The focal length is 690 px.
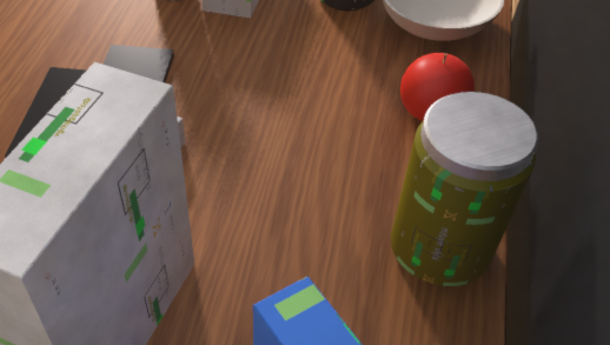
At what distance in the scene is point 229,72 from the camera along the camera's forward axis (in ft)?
2.509

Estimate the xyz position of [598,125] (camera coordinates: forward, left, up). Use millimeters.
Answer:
(522, -210, 33)

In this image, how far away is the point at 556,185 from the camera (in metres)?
0.604

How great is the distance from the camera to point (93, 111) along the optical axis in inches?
16.57

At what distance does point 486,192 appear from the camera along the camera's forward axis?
0.497m

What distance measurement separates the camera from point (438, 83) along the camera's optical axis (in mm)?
676

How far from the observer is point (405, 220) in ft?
1.852

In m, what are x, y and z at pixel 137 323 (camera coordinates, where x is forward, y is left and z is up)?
(0.506, 0.125, -0.113)

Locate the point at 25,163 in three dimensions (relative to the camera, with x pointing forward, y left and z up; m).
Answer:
(0.389, 0.162, 0.006)

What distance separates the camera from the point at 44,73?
2.461ft

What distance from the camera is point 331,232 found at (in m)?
0.624

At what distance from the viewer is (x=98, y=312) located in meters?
0.436
